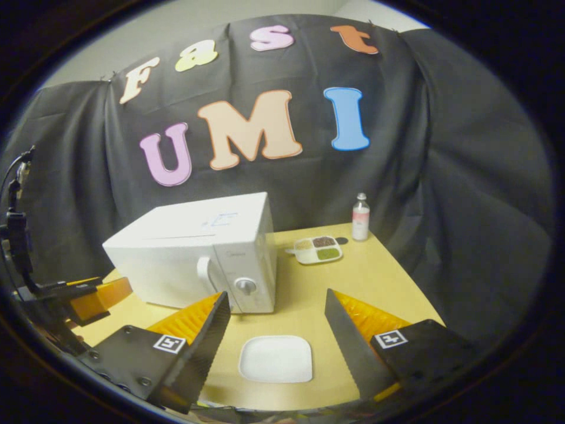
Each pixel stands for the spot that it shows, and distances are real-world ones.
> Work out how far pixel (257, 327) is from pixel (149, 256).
About 11.9 in
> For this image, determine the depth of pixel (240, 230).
About 13.1 in
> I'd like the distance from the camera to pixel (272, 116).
About 24.2 in
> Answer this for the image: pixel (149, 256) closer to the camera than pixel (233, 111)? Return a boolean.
True
